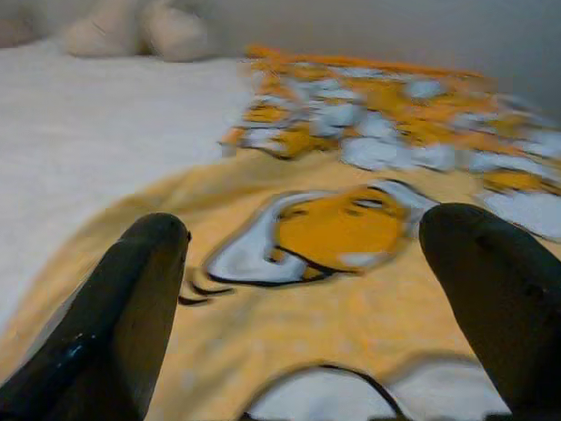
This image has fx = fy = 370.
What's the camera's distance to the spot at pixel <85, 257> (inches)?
11.5 in.

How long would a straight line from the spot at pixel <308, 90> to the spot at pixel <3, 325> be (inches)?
28.9 in.

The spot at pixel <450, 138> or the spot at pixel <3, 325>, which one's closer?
The spot at pixel <3, 325>.

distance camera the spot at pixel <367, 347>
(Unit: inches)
10.4 in.

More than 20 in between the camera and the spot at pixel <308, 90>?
Yes.

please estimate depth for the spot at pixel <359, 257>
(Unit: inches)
13.2 in.

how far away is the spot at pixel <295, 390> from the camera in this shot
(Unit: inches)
9.5 in.

